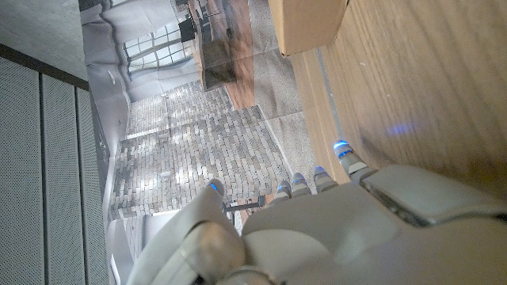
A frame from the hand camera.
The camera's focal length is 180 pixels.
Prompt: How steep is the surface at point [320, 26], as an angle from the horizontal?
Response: approx. 89 degrees

